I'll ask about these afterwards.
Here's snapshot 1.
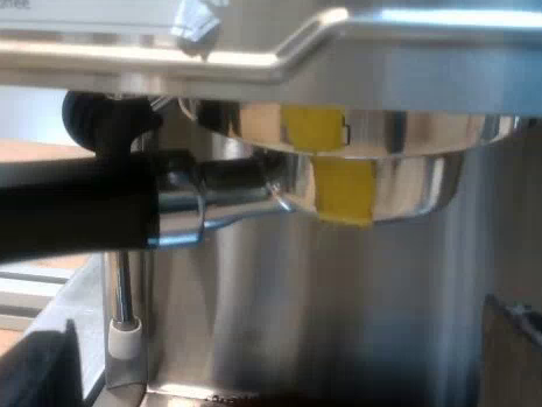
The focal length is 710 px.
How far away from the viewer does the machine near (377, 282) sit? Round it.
roughly 27cm
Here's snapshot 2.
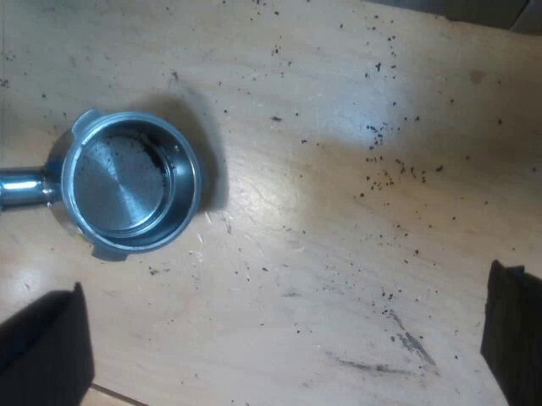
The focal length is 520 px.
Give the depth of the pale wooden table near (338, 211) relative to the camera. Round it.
roughly 24cm
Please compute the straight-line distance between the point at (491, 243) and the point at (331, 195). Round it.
roughly 7cm
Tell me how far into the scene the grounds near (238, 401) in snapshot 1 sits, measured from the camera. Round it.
roughly 30cm
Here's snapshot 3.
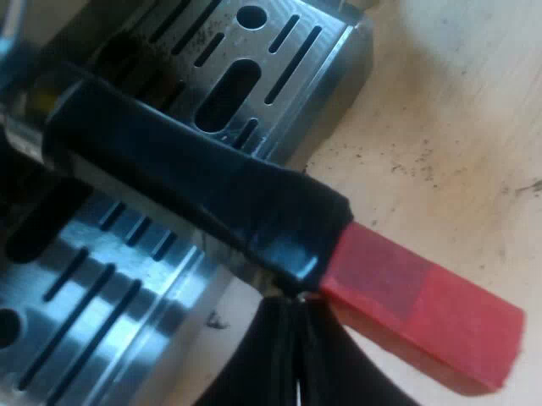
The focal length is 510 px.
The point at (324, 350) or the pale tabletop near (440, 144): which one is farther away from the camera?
the pale tabletop near (440, 144)
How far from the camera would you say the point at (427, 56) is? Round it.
roughly 40cm
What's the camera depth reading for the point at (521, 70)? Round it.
roughly 41cm
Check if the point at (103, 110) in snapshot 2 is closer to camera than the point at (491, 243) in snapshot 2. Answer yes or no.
no
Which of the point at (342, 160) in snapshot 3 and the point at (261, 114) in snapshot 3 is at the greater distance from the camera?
the point at (342, 160) in snapshot 3
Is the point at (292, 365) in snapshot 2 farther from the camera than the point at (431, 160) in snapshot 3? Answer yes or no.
no
